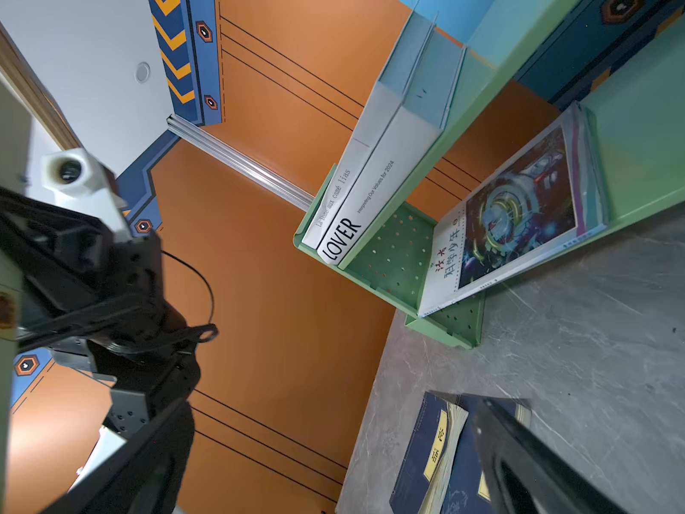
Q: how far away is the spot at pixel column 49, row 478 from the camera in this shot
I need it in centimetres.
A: 60.2 centimetres
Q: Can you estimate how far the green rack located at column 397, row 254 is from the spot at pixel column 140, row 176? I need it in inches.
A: 33.1 inches
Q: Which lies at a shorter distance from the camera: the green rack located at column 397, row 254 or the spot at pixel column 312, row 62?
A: The green rack located at column 397, row 254
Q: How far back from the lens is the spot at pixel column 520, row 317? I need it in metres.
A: 0.455 metres
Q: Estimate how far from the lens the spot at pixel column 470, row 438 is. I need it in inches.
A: 16.7 inches
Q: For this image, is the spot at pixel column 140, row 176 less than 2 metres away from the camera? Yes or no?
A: Yes
